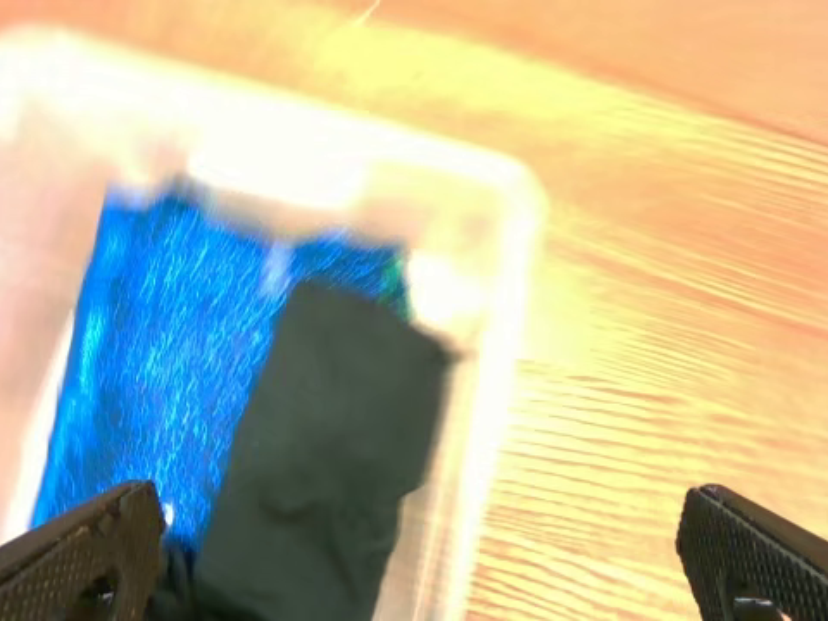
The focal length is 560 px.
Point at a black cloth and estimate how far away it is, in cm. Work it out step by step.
Position in the image: (342, 413)
Endpoints: (234, 441), (404, 494)
Size in pixels = sqrt((404 - 234)^2 + (494 - 441)^2) = 178 px
Actual size: about 9.6 cm
Depth = focal length * actual size / size in pixels = 560 * 9.6 / 178 = 30.2 cm
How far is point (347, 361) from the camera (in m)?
0.311
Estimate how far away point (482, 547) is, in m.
0.365
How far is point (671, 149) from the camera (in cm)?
44.8
